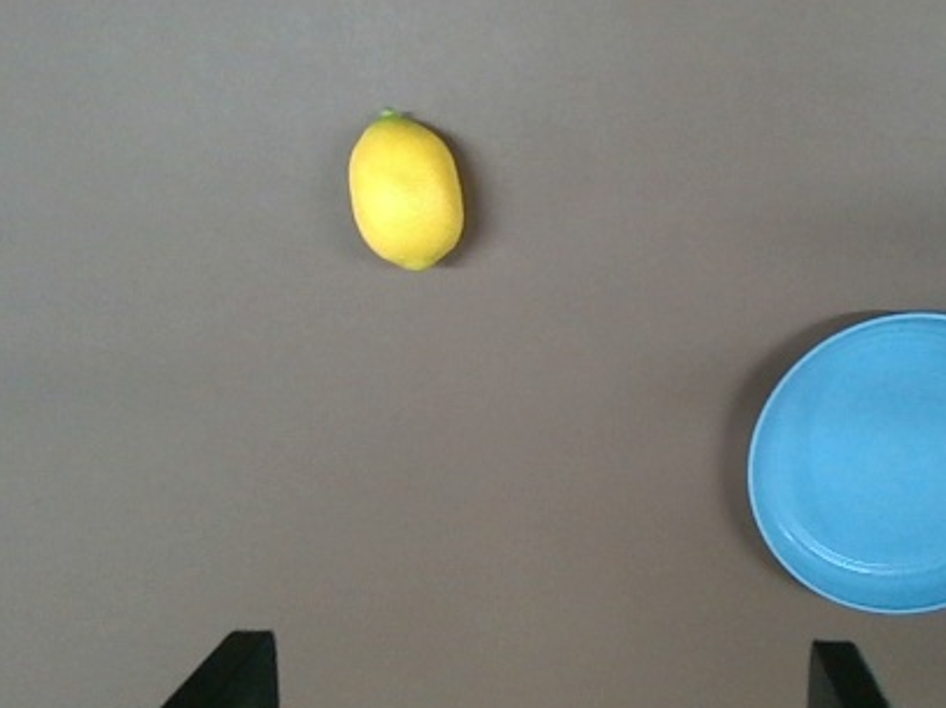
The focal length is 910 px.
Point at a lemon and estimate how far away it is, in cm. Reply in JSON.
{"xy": [404, 180], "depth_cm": 49.9}
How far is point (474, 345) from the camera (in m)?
0.576
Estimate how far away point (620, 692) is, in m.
0.630
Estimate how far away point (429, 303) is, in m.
0.571
